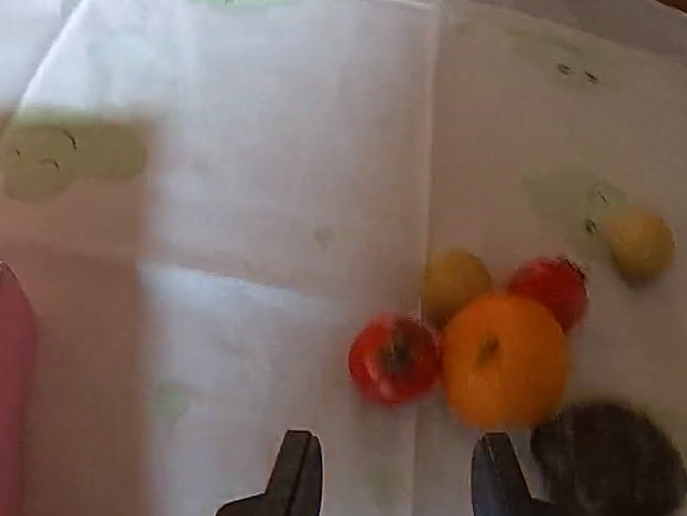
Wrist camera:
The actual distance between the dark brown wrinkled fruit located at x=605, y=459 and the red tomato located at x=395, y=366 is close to 6.7 cm.
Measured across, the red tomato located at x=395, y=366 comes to 2.6 cm.
